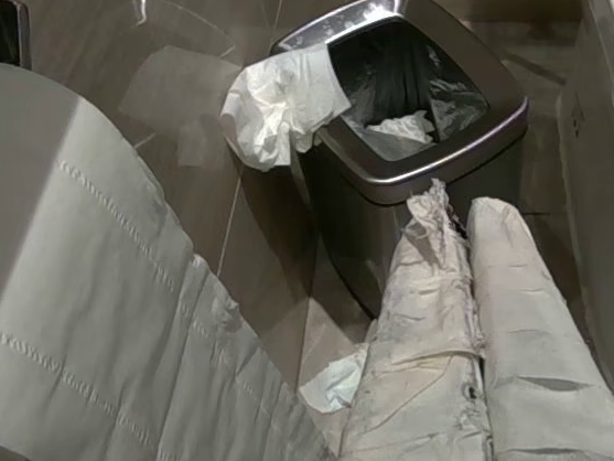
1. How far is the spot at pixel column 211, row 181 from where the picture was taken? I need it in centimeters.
57.0 centimeters from the camera.
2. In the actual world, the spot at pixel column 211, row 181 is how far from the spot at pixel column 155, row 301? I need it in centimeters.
Around 32.4 centimeters, point to point.
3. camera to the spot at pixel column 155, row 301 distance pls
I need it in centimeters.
I'd say 25.2 centimeters.
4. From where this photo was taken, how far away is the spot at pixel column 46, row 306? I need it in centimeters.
Roughly 19.5 centimeters.
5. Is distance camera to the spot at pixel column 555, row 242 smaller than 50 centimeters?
no
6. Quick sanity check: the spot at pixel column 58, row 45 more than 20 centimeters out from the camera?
yes
